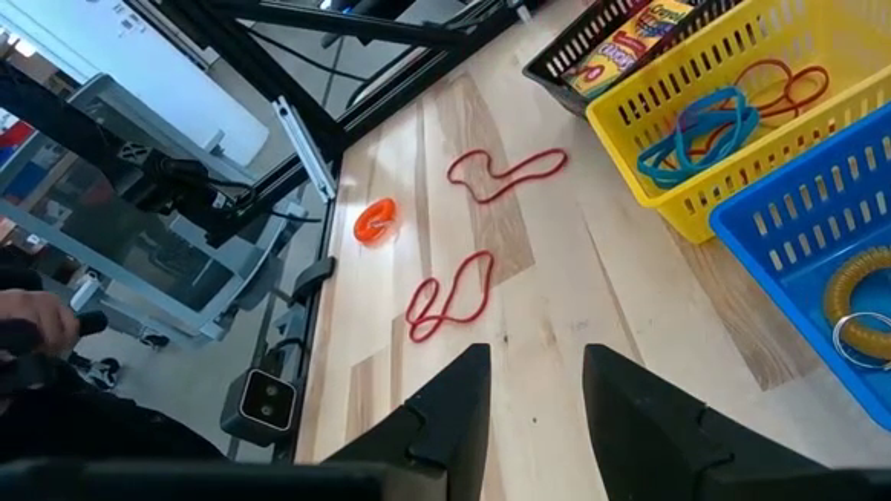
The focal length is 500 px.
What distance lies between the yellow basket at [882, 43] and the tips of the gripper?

0.279 metres

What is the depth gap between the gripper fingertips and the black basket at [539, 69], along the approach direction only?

0.351 metres

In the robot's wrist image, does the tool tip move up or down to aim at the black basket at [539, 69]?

up

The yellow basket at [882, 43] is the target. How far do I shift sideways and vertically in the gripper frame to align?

right 0.191 metres, then up 0.080 metres

